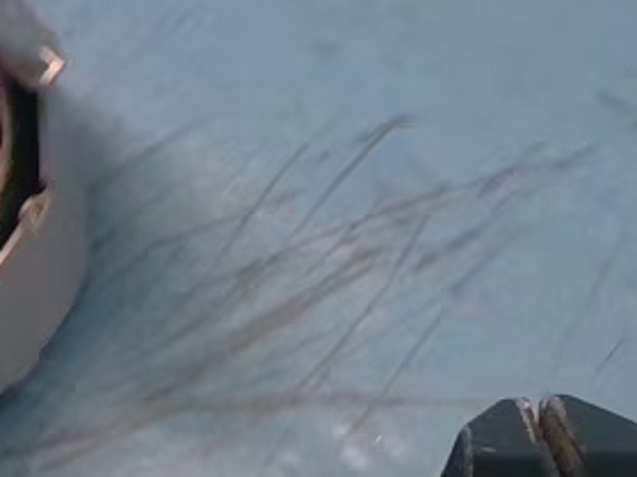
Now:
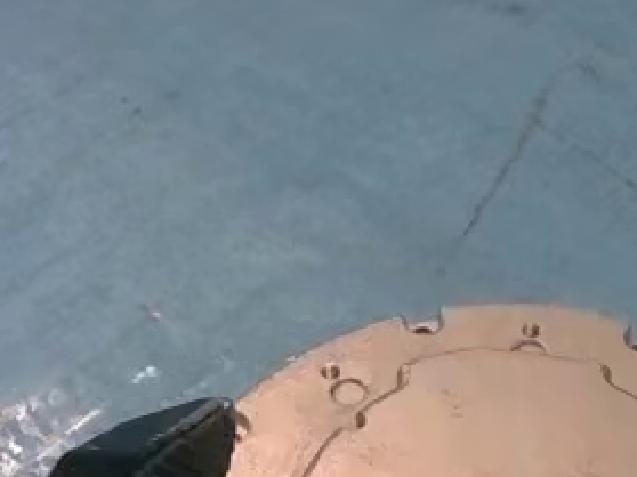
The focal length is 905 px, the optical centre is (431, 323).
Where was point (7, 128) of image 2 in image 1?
out of view
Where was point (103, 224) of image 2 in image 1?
out of view
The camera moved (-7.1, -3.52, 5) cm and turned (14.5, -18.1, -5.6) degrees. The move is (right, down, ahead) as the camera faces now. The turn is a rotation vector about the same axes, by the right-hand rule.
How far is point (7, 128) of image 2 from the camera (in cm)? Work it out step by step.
In image 1: out of view, so can't triangulate
Estimated depth ≈ 27.3 cm
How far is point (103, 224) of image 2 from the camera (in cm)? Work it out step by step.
In image 1: out of view, so can't triangulate
Estimated depth ≈ 23.7 cm
